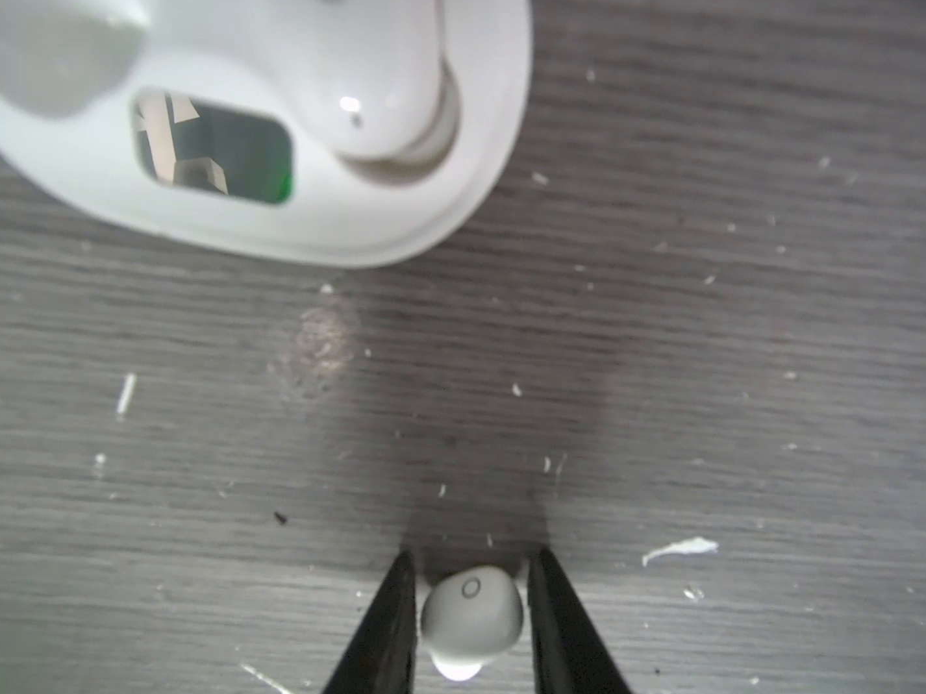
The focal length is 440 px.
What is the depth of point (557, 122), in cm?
6.1
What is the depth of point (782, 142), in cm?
6.2
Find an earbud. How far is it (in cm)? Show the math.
Position in the image: (472, 609)
Edges: (426, 642), (521, 600)
Apparent size = sqrt((521 - 426)^2 + (642 - 600)^2) = 104 px
Actual size: about 2.1 cm
Distance = focal length * actual size / apparent size = 440 * 2.1 / 104 = 8.9 cm
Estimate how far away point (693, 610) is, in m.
0.103
